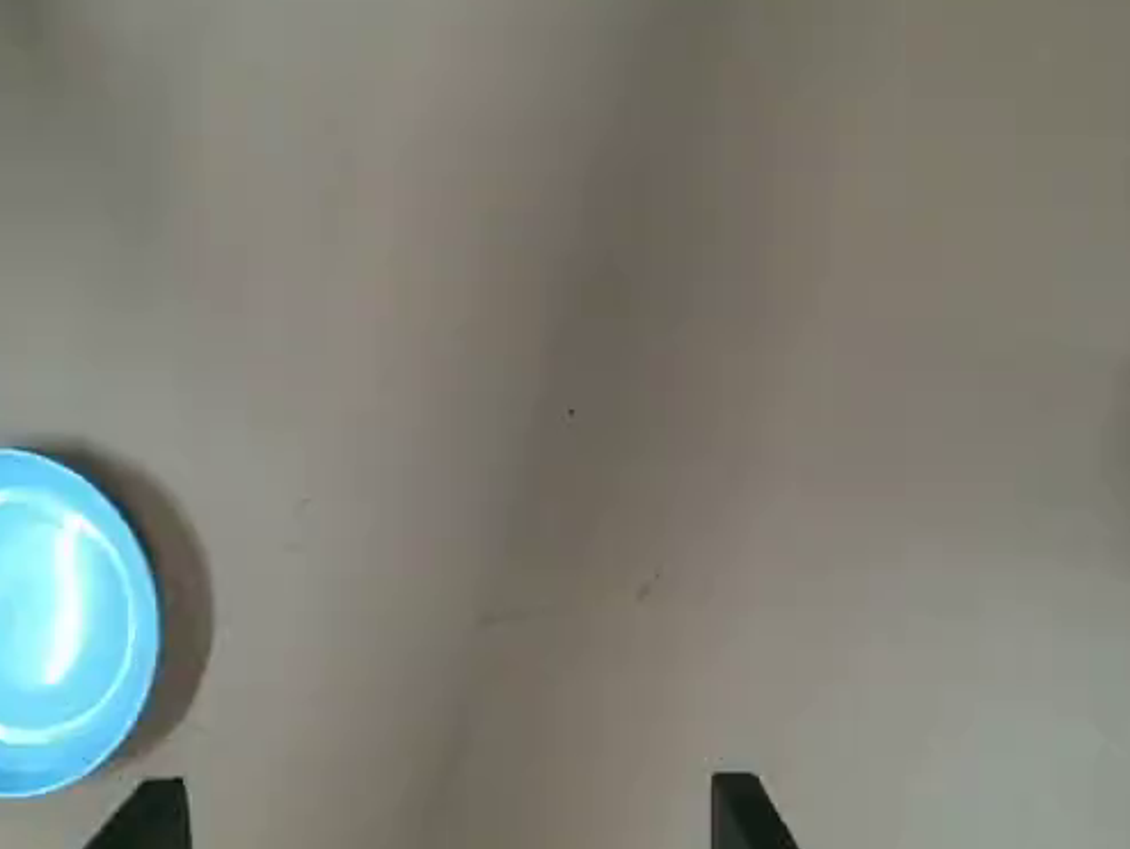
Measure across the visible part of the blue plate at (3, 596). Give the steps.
Physical size: about 19.9 cm
Edge pixels: (2, 449), (2, 795)
Apparent size = 795 - 449 = 346 px
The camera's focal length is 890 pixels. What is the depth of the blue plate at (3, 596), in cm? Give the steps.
Distance from the camera = focal length * physical size / apparent size = 890 * 19.9 / 346 = 51.2 cm
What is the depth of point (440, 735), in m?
0.482
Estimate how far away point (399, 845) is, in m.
0.487
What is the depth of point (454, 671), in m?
0.480
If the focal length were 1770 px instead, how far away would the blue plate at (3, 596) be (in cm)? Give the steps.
Distance from the camera = focal length * physical size / apparent size = 1770 * 19.9 / 346 = 101.8 cm
